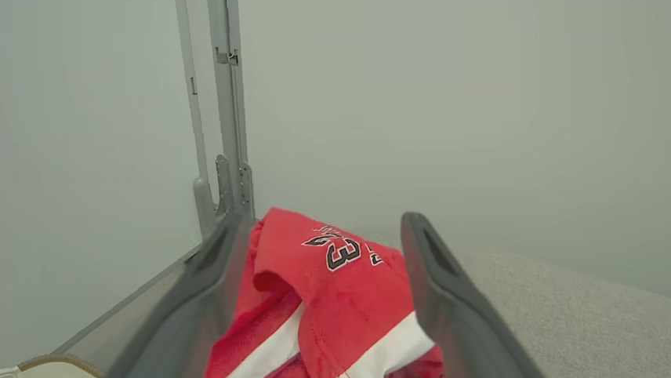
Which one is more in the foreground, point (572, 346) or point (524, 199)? point (572, 346)
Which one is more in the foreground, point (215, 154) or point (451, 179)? point (451, 179)
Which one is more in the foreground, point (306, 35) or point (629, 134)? point (629, 134)
